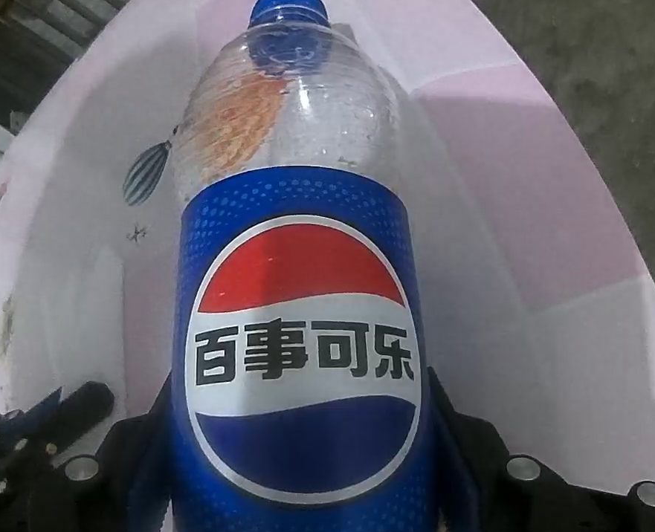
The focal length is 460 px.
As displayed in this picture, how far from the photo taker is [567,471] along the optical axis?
12.7 centimetres

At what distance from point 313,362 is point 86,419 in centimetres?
17.3

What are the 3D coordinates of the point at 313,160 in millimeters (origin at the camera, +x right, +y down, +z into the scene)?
(-4, -28, 118)

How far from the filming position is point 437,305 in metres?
0.17

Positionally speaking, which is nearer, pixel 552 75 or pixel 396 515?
pixel 396 515

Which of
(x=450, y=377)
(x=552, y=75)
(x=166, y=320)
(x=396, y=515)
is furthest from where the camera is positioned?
(x=552, y=75)

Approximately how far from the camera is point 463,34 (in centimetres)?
20.8

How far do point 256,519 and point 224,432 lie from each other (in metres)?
0.02

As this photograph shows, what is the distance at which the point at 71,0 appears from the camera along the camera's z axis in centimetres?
200.0

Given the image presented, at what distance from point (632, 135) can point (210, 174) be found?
0.71 m

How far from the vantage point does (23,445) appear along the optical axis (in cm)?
17.9

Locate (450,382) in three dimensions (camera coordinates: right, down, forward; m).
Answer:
(0.045, 0.042, 0.159)

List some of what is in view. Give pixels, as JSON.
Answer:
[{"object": "empty clear plastic cola bottle", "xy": [299, 345]}]

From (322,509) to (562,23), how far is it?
921 millimetres

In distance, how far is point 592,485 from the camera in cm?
12.1

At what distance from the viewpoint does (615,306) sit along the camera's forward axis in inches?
5.40

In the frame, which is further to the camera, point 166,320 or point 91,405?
point 166,320

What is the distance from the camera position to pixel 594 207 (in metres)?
0.15
